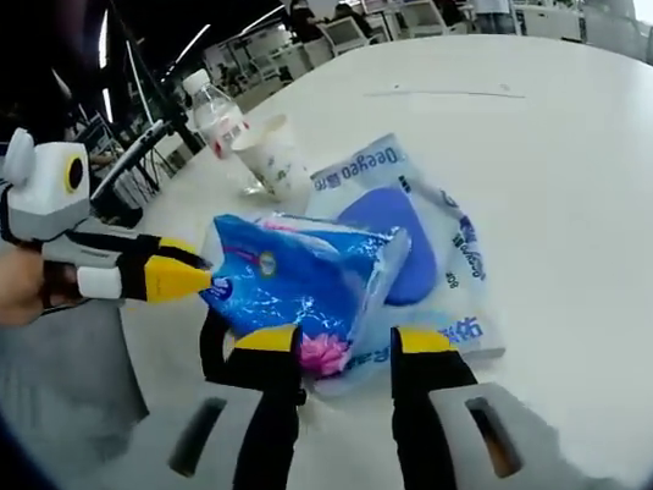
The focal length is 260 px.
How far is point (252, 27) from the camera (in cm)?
431.2
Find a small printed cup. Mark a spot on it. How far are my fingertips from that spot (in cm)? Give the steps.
Where the fingertips would meet: at (364, 319), depth ≈ 12.8 cm
Small printed cup: at (267, 152), depth ≈ 24.5 cm
Forward = object depth - fingertip depth = 24.5 - 12.8 = 11.7 cm
Right of the fingertips ≈ -8.6 cm
Down from the fingertips ≈ -11.8 cm
Total distance = √(forward² + right² + down²) = √(11.7² + (-8.6)² + (-11.8)²) = 18.7 cm
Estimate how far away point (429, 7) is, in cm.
172.0
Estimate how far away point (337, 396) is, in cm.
12.8
